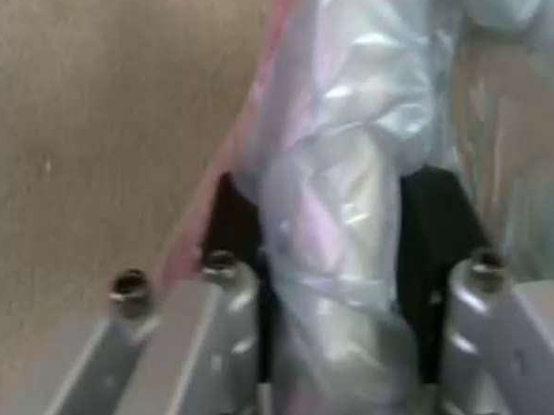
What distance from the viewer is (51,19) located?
13.03 inches

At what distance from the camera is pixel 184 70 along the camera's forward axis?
34.3cm

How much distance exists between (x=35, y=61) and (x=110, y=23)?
0.056 metres

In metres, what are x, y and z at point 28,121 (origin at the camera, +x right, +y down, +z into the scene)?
(-0.174, -0.045, 0.322)

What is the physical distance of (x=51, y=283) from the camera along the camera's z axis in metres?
0.313

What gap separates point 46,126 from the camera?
0.323 meters

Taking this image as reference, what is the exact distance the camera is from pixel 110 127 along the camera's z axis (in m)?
0.329

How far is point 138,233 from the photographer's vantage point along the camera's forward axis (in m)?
0.325

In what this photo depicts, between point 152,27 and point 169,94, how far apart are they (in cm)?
4.2

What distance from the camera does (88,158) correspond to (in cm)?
32.4

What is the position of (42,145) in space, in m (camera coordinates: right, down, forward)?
(-0.163, -0.033, 0.321)

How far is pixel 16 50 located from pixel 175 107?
0.116 metres

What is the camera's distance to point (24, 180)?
0.317 meters

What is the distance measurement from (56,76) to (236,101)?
0.423ft
